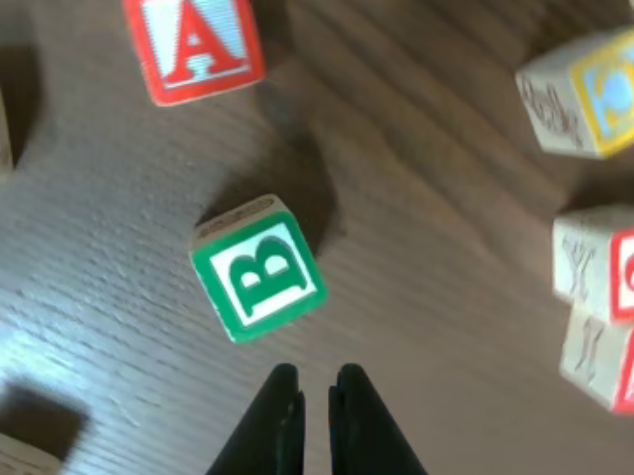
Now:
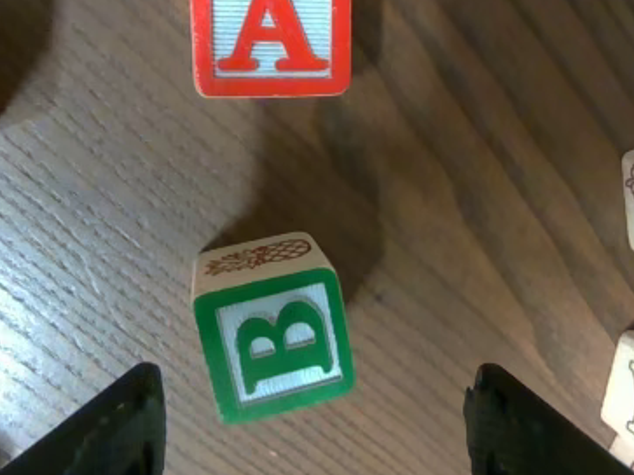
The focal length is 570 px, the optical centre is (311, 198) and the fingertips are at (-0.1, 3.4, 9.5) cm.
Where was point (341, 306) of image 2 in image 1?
[302, 238]
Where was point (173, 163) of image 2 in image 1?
[157, 164]
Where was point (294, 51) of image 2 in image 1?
[218, 57]
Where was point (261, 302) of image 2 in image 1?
[240, 246]
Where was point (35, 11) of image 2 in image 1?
[26, 73]
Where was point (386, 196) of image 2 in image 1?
[328, 151]
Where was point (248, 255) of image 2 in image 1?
[229, 219]
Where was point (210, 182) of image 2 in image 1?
[189, 172]
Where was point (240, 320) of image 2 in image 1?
[228, 263]
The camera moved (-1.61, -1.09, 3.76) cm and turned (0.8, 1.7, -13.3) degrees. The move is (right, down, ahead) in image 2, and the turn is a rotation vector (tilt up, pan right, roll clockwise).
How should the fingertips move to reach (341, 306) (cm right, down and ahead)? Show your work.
Same point in image 1: (302, 238)
Lens distortion: small
With the camera's turn undone = (302, 238) rotated by (-0.8, -1.7, 13.3) degrees = (275, 241)
Parallax in x = 275 - 341 = -66 px
Pixels from centre = 275 - 311 = -36 px
Depth = (focal length * move right - pixels from centre * move ahead) / parallax = (570 * (-1.61) - (-36) * 3.76) / (-66) = (-917.7 - (-135.36)) / (-66) = -782.34 / (-66) = 11.9 cm
Right of the camera = (x - centre x) * depth / focal length = (341 - 311) * 11.9 / 570 = 0.6 cm
Down from the camera = (y - centre y) * depth / focal length = (306 - 198) * 11.9 / 570 = 2.3 cm
From the fingertips = (right, down, depth) - fingertips = (0.6, 2.3, 11.9) - (-0.1, 3.4, 9.5) = (0.7, -1.1, 2.4) cm
Between the fingers? no
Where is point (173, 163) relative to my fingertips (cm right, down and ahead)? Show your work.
Same point in image 1: (157, 164)
Lens distortion: small
With the camera's turn undone = (157, 164) rotated by (-0.8, -1.7, 13.3) degrees = (150, 135)
Parallax in y = 135 - 163 = -28 px
Pixels from centre = 135 - 198 = -63 px
Depth = (focal length * move down - pixels from centre * move ahead) / parallax = (570 * (-1.09) - (-63) * 3.76) / (-28) = (-621.3 - (-236.88)) / (-28) = -384.42 / (-28) = 13.7 cm
Right of the camera = (x - centre x) * depth / focal length = (173 - 311) * 13.7 / 570 = -3.3 cm
Down from the camera = (y - centre y) * depth / focal length = (163 - 198) * 13.7 / 570 = -0.8 cm
From the fingertips = (right, down, depth) - fingertips = (-3.3, -0.8, 13.7) - (-0.1, 3.4, 9.5) = (-3.2, -4.2, 4.2) cm
Between the fingers? no
